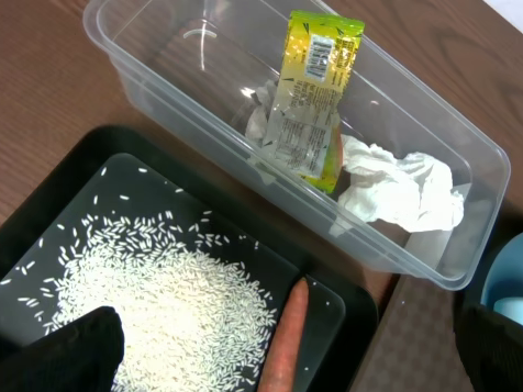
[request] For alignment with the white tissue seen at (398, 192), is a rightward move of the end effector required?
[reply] yes
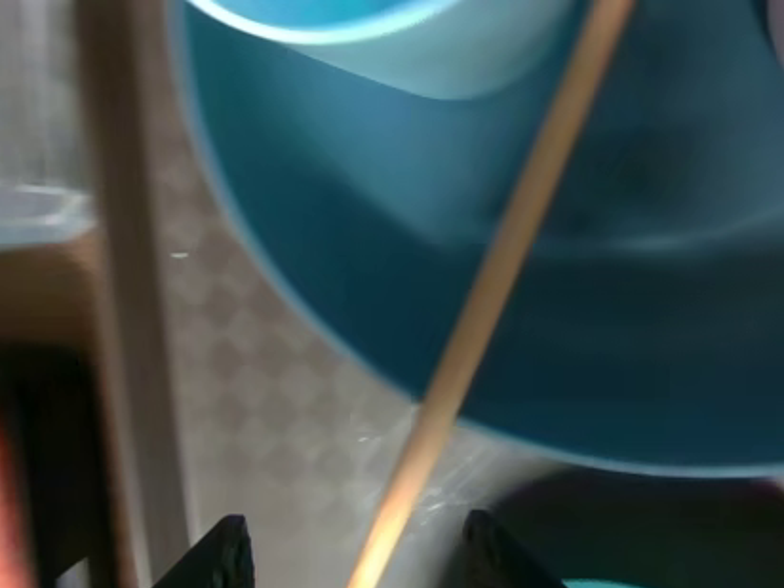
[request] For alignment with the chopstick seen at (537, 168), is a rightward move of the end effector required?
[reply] yes
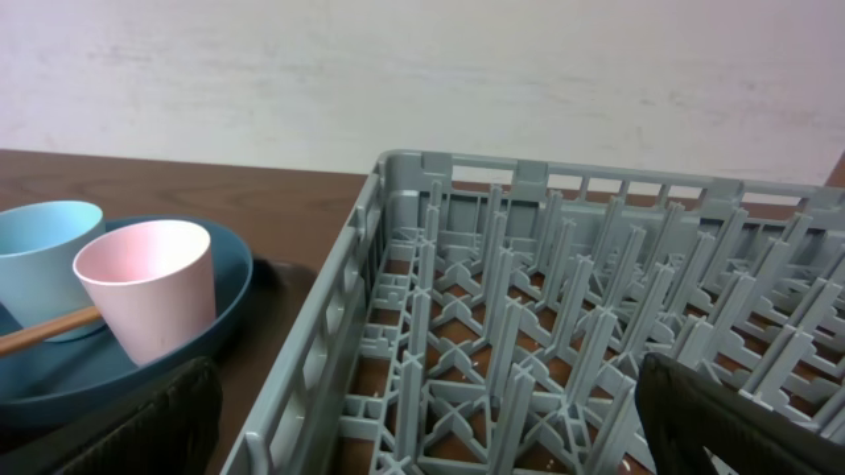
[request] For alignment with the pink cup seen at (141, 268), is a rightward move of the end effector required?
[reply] no
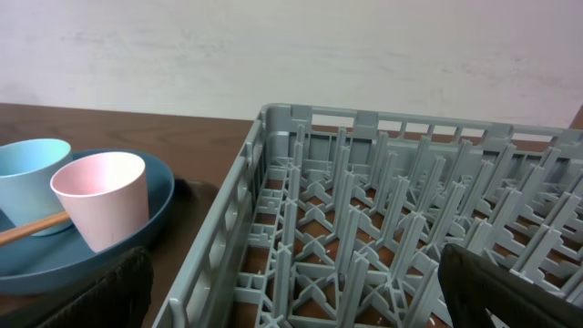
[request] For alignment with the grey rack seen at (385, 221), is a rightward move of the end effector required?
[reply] yes
